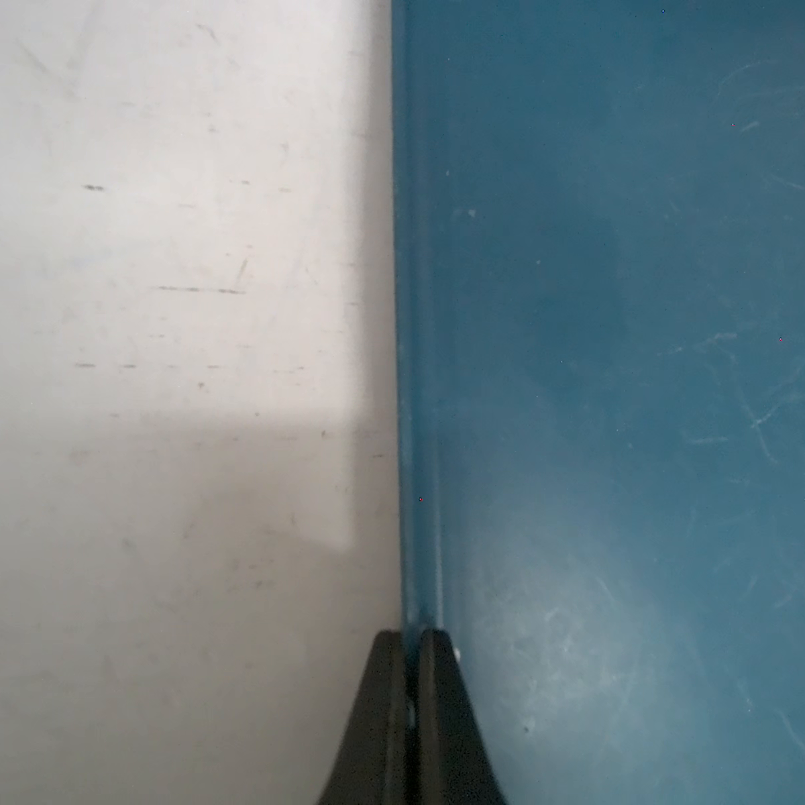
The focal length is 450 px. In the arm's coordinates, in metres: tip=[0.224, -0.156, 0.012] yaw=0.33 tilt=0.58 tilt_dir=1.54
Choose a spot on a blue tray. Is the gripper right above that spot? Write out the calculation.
Blue tray: at (712, 199)
Spot straight below the gripper: (420, 648)
Error right in the picture ≈ 0.073 m
Error up in the picture ≈ 0.096 m
Picture right, in the arm's axes = (cos(yaw), sin(yaw)) = (cos(0.33), sin(0.33)) = (0.946, 0.324)
Picture up, in the arm's axes = (-sin(yaw), cos(yaw)) = (-0.324, 0.946)
Move = error right × picture right + error up × picture up = 0.073 × (0.946, 0.324) + 0.096 × (-0.324, 0.946) = (0.038, 0.114) m
Target = tip + move = (0.224, -0.156) + (0.038, 0.114) = (0.262, -0.042) m
Length of the move = √(0.038² + 0.114²) = 0.120 m
Lined up (within 0.02 m)? 0.120 ≥ 0.02, so no
